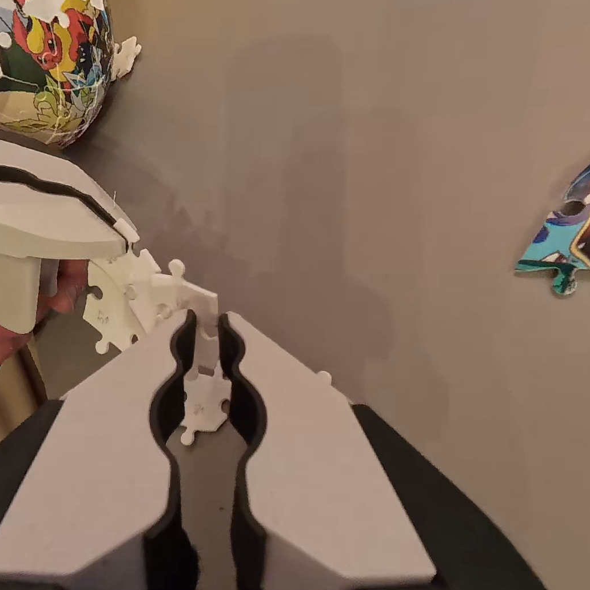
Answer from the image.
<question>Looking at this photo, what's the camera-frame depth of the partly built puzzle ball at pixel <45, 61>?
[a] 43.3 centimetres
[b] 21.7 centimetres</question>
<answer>b</answer>
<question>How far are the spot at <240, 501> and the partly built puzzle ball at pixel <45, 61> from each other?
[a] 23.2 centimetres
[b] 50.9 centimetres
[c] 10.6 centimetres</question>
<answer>a</answer>
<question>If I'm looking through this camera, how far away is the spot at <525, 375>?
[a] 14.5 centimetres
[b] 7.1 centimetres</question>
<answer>a</answer>
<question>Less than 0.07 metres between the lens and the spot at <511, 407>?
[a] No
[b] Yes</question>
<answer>a</answer>
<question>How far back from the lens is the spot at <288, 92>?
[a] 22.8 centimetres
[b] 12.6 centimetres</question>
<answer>a</answer>
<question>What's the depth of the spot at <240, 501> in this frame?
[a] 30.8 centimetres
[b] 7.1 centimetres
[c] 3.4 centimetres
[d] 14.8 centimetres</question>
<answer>b</answer>
